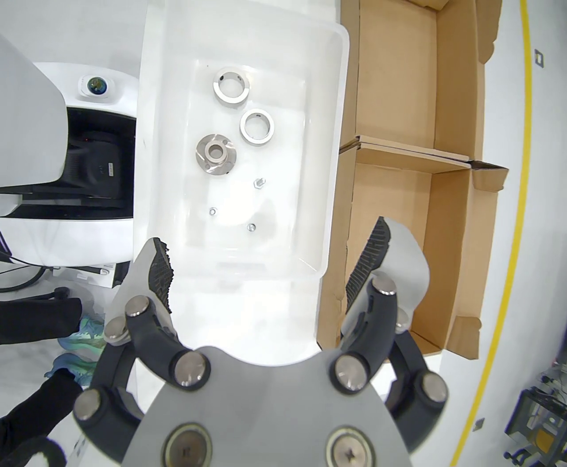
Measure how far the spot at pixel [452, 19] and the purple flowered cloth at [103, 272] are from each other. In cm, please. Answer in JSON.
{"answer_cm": null}
